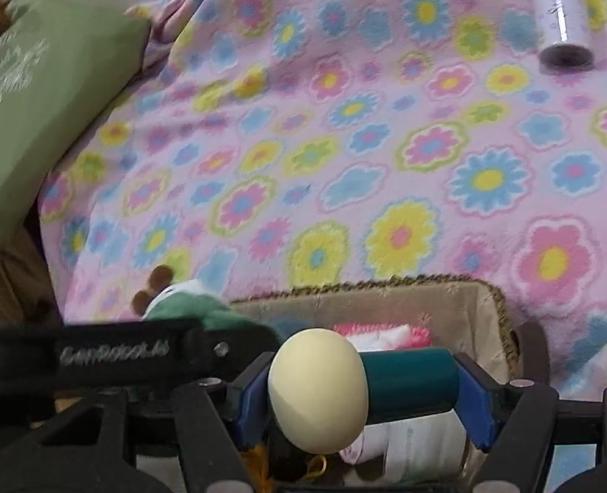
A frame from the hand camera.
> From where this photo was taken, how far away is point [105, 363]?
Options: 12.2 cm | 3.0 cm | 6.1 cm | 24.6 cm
12.2 cm
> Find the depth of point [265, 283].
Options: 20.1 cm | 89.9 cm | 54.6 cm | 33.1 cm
33.1 cm
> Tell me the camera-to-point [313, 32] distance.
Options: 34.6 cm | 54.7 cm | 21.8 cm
54.7 cm
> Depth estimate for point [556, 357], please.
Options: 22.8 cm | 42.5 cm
22.8 cm
